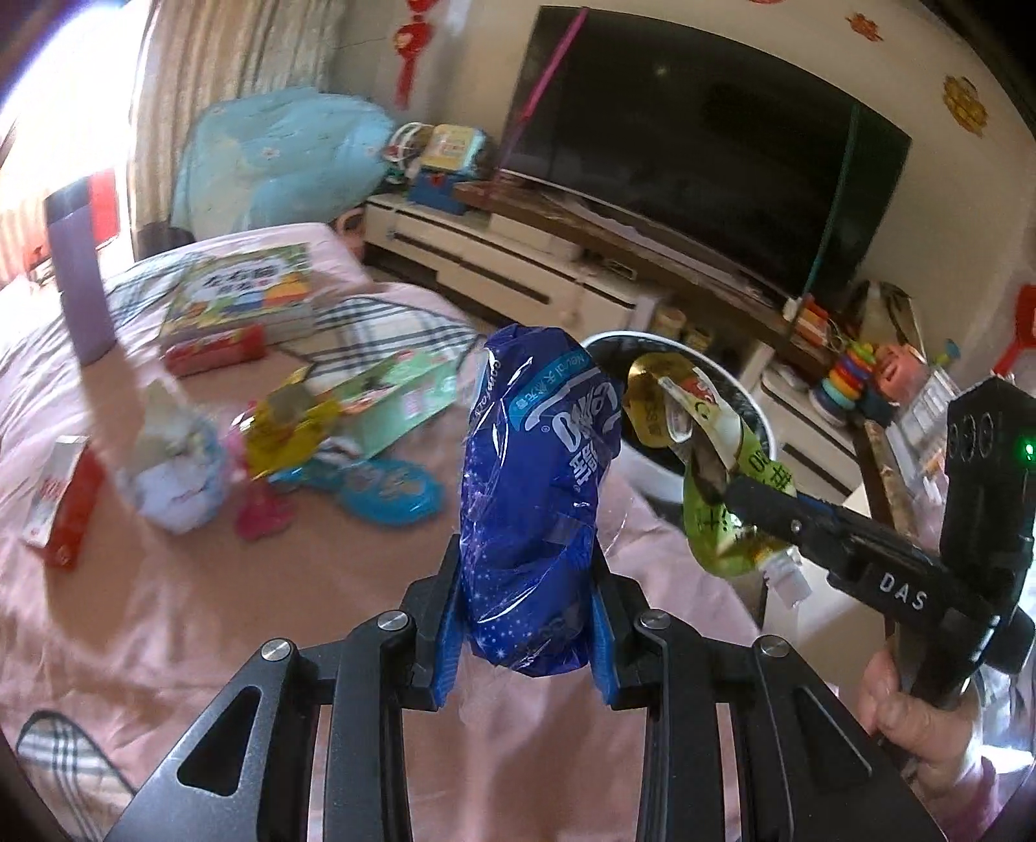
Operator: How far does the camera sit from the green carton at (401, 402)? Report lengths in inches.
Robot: About 9.7 inches from the camera.
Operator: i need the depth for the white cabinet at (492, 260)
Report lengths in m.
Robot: Its depth is about 1.186 meters.
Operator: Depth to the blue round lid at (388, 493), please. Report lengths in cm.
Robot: About 21.7 centimeters from the camera.
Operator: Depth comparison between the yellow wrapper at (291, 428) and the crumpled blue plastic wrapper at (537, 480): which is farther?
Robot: The yellow wrapper, by depth.
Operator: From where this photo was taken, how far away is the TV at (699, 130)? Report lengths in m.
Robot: 0.811 meters or so.
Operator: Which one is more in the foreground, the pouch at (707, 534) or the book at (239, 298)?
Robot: Going with the pouch.
